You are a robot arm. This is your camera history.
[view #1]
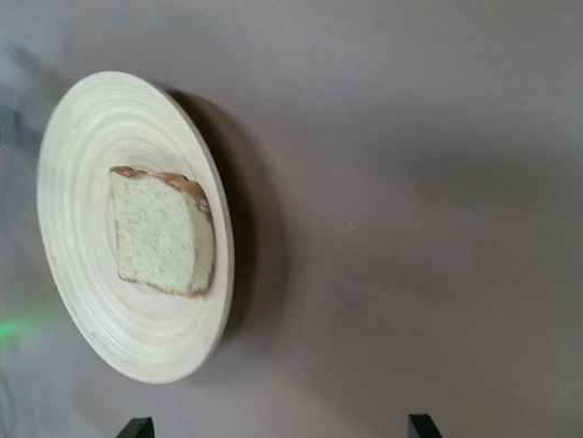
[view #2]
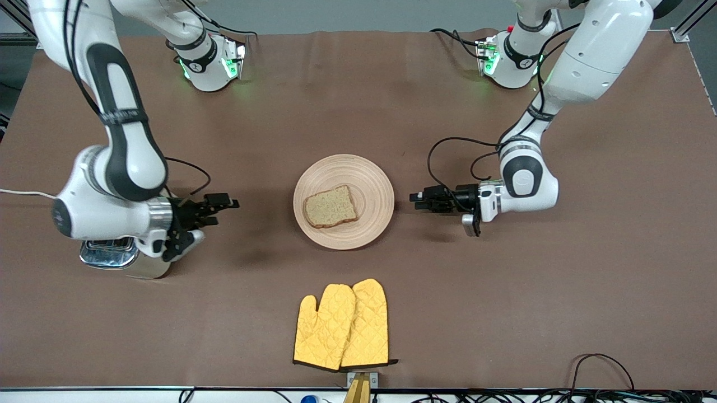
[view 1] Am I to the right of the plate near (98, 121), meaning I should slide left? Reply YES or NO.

YES.

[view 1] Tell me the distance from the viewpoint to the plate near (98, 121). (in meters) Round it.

0.42m.

